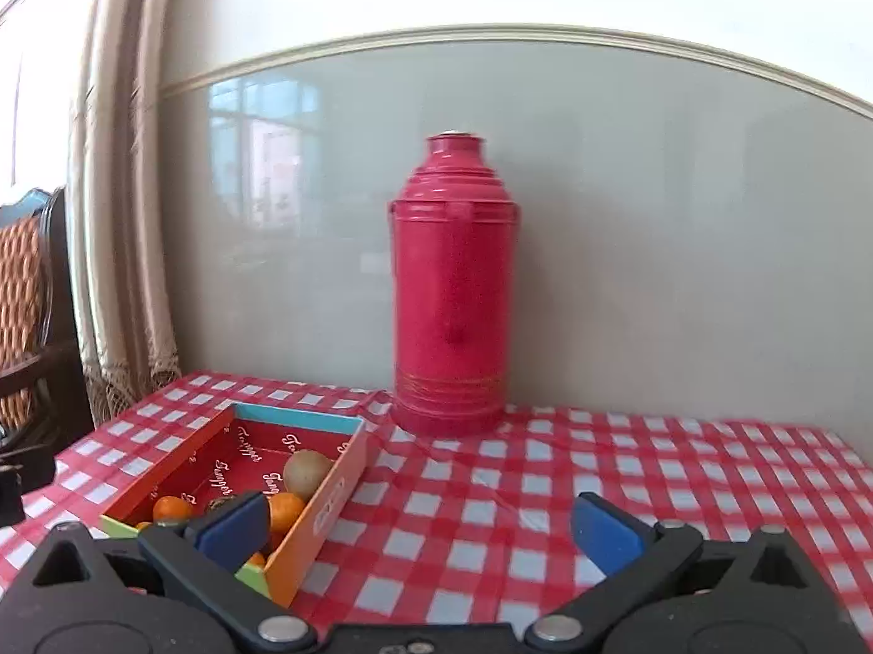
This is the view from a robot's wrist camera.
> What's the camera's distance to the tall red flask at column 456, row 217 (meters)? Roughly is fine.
0.46 m
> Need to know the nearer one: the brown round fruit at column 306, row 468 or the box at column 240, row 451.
the brown round fruit
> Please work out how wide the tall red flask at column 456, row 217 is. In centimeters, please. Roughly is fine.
14 cm
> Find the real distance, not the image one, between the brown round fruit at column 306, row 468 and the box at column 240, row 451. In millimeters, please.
149 mm
